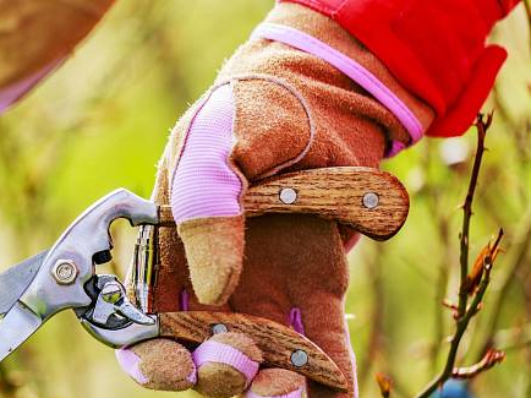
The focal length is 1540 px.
**Question:** Quick one: depth of the pruning shears @ (129, 307)?
**Answer:** 572 millimeters

**Question:** Along the viewing direction, how far away is the spot at (259, 118)?
**Answer:** 552 millimeters

**Question:** How far away from the viewer does the wooden handle @ (330, 199) sit?
**Answer:** 563 millimeters

**Question:** How much distance lies between the pruning shears @ (129, 307) and the spot at (306, 104), point to point?
**Answer:** 100 millimeters

